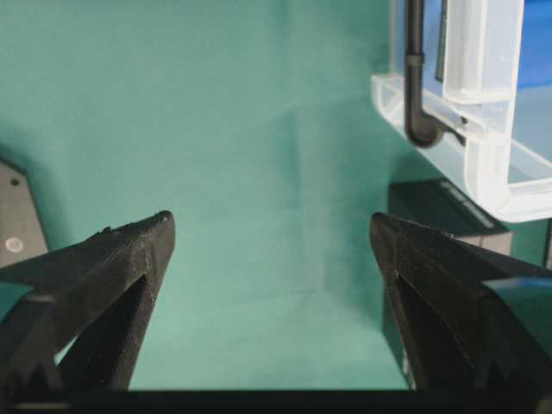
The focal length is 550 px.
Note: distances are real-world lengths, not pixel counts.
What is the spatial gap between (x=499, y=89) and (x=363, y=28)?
0.529ft

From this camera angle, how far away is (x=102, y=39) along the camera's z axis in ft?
1.12

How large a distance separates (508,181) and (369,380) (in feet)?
0.96

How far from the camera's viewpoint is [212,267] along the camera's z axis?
0.42m

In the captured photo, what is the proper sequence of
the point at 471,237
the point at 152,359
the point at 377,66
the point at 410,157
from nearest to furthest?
the point at 471,237 → the point at 377,66 → the point at 410,157 → the point at 152,359

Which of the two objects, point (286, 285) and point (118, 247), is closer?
point (118, 247)

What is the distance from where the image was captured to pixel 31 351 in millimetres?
89

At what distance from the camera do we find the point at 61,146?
14.33 inches

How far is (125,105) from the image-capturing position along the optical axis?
1.180ft

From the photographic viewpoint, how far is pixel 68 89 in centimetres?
34.9

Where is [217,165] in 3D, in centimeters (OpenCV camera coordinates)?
(-3.5, -2.6, 38.7)

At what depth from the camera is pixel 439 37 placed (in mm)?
299

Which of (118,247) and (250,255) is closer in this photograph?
(118,247)

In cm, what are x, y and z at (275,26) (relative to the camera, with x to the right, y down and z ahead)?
(0.5, -11.4, 35.4)

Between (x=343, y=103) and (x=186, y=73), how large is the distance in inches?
4.33

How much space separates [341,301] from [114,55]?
10.27 inches

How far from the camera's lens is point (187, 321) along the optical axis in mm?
440

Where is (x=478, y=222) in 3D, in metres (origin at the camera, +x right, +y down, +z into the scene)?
(0.137, 0.013, 0.355)

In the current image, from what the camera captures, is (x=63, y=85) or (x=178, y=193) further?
(x=178, y=193)

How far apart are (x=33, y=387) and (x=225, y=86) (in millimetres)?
296

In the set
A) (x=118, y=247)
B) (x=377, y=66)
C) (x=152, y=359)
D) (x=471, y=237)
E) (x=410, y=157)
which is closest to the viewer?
(x=118, y=247)

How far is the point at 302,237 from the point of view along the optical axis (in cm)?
42.4

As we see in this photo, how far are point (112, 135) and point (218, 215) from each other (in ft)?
0.31
